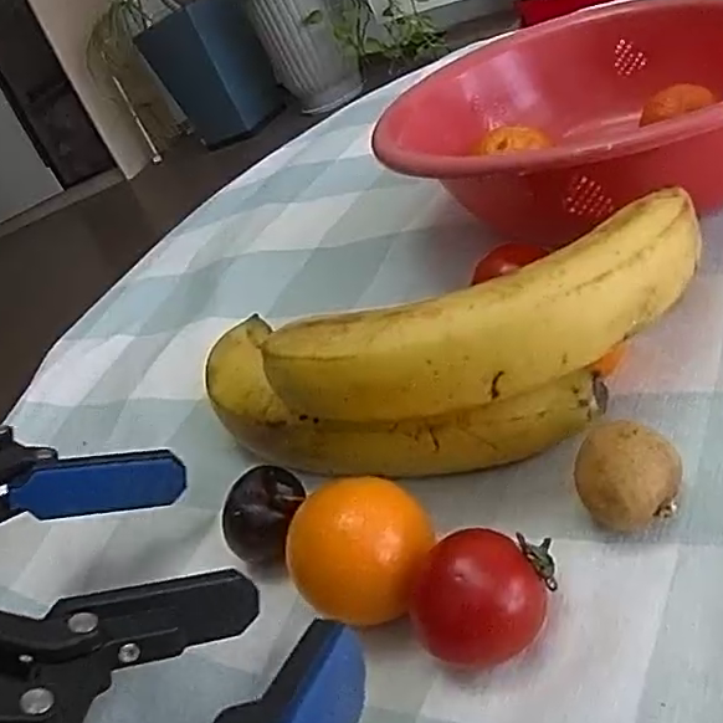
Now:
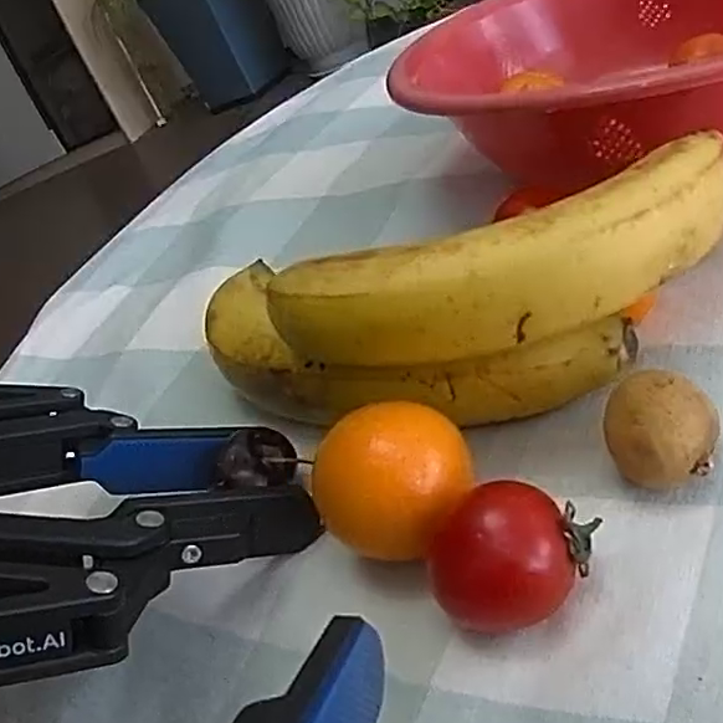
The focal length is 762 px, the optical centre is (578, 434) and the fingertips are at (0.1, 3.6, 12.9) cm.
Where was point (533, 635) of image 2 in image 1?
[510, 668]
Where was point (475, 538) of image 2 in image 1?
[453, 582]
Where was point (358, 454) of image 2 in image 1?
[327, 526]
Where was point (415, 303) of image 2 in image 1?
[398, 365]
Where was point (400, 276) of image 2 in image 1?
[383, 340]
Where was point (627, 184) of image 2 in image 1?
[591, 249]
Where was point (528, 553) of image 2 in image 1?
[503, 594]
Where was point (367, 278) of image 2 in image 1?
[353, 342]
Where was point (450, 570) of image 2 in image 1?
[431, 612]
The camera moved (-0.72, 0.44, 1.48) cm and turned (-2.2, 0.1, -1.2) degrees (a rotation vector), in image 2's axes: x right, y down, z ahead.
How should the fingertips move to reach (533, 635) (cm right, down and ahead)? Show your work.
Match in image 1: (510, 668)
Lens distortion: small
Without the rotation = (510, 668) rotated by (2.2, -0.1, 1.2) degrees = (505, 635)
Parallax in x = 505 - 533 = -28 px
Pixels from centre = 505 - 578 = -73 px
Depth = (focal length · move right - pixels from centre · move ahead) / parallax = (762 · (-0.72) - (-73) · 1.48) / (-28) = (-548.64 - (-108.04)) / (-28) = -440.6 / (-28) = 15.7 cm
Right of the camera = (x - centre x) · depth / focal length = (533 - 578) · 15.7 / 762 = -0.9 cm
Down from the camera = (y - centre y) · depth / focal length = (635 - 434) · 15.7 / 762 = 4.1 cm
Offset = (right, down, depth) - fingertips = (-0.9, 4.1, 15.7) - (0.1, 3.6, 12.9) = (-1.0, 0.5, 2.8) cm
Would closing now pinch that exact spot? no
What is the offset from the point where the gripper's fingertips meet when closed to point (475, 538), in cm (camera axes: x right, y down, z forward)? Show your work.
Match in image 1: (453, 582)
Lens distortion: small
Without the rotation = (453, 582) rotated by (2.2, -0.1, 1.2) degrees = (450, 549)
Parallax in x = 450 - 475 = -25 px
Pixels from centre = 450 - 578 = -128 px
Depth = (focal length · move right - pixels from centre · move ahead) / parallax = (762 · (-0.72) - (-128) · 1.48) / (-25) = (-548.64 - (-189.44)) / (-25) = -359.2 / (-25) = 14.4 cm
Right of the camera = (x - centre x) · depth / focal length = (475 - 578) · 14.4 / 762 = -1.9 cm
Down from the camera = (y - centre y) · depth / focal length = (538 - 434) · 14.4 / 762 = 2.0 cm
Offset = (right, down, depth) - fingertips = (-1.9, 2.0, 14.4) - (0.1, 3.6, 12.9) = (-2.0, -1.6, 1.5) cm
Would closing now pinch that exact spot? no
